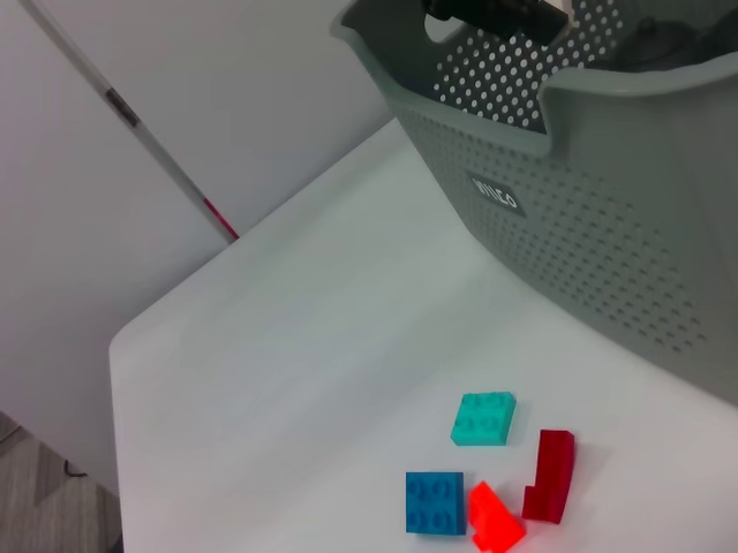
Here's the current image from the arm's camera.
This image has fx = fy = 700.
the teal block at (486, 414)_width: 3.3 cm.
